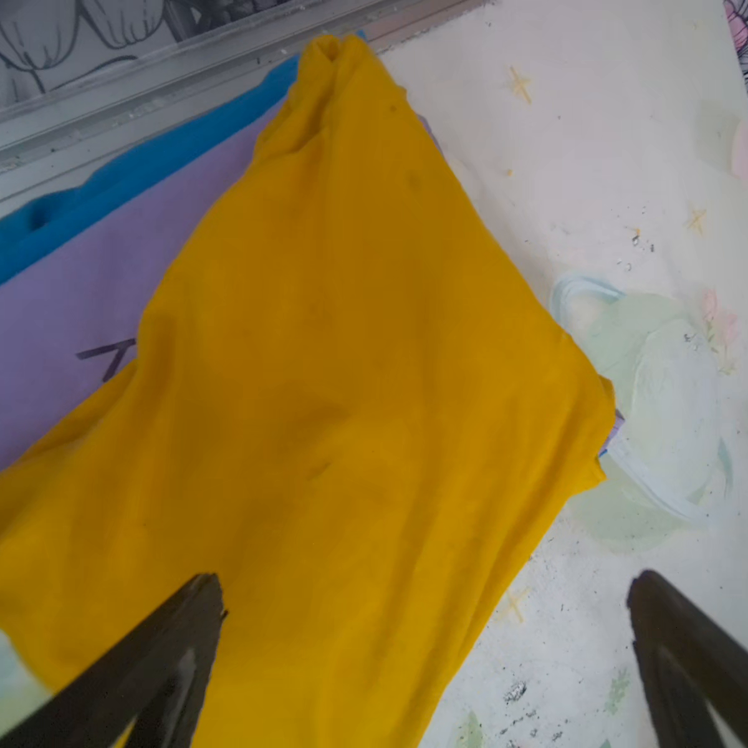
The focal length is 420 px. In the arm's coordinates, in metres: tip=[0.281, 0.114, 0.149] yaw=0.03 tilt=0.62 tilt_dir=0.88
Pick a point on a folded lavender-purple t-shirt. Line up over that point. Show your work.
Folded lavender-purple t-shirt: pixel (38, 362)
Spot straight below the gripper: (336, 496)
Offset right in the image: about -0.094 m
Offset up in the image: about 0.051 m
Image right, in the arm's axes = (cos(yaw), sin(yaw)) = (cos(0.03), sin(0.03)) = (1.000, 0.030)
Image up, in the arm's axes = (-sin(yaw), cos(yaw)) = (-0.030, 1.000)
Move = offset right * image right + offset up * image up = -0.094 * (1.000, 0.030) + 0.051 * (-0.030, 1.000) = (-0.096, 0.048) m
New position = tip + move = (0.281, 0.114) + (-0.096, 0.048) = (0.185, 0.162) m
Distance to move = sqrt((-0.096)^2 + 0.048^2) = 0.107 m
Lined up before moving (within 0.02 m)? 0.107 >= 0.02, so no
